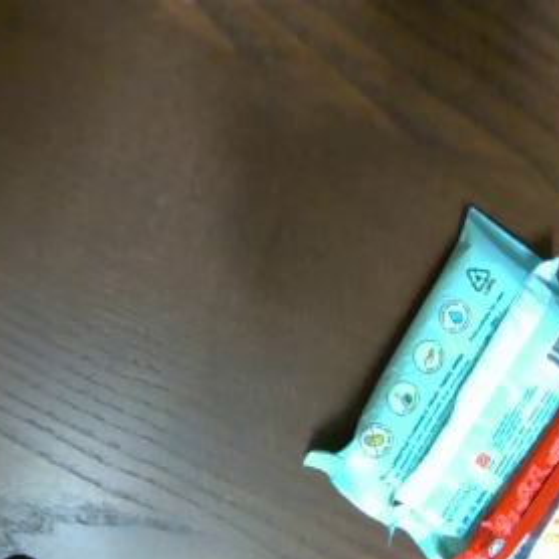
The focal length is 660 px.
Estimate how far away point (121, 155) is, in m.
0.252
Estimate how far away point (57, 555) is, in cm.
26.5
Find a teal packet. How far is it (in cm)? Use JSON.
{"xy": [495, 344], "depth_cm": 25.3}
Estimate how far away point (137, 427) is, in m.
0.263
